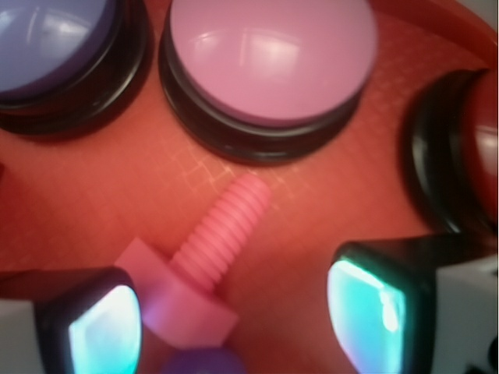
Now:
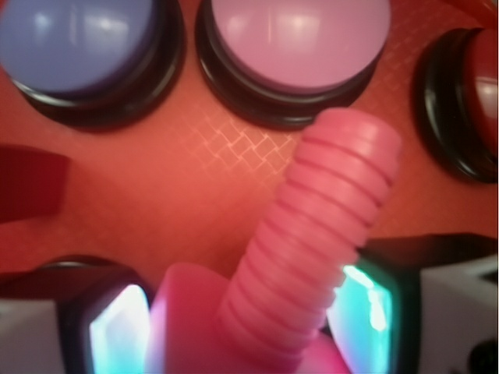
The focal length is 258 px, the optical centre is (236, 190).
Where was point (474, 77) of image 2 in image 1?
[474, 125]
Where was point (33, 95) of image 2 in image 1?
out of view
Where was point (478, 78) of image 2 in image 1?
[479, 127]
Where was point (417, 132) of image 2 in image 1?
[403, 184]
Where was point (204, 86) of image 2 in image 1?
[165, 105]
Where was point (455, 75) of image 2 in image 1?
[451, 123]
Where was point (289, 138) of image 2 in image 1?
[254, 174]
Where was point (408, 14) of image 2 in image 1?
[402, 53]
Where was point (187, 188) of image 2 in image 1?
[128, 219]
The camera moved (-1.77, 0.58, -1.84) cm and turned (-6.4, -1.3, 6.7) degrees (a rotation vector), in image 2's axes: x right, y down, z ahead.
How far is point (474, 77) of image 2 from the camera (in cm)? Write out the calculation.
In image 1: (474, 125)
Lens distortion: too large to triangulate
Depth by eye ≈ 9.9 cm
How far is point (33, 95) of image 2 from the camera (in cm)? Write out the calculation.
In image 1: out of view, so can't triangulate
Depth by eye ≈ 9.9 cm
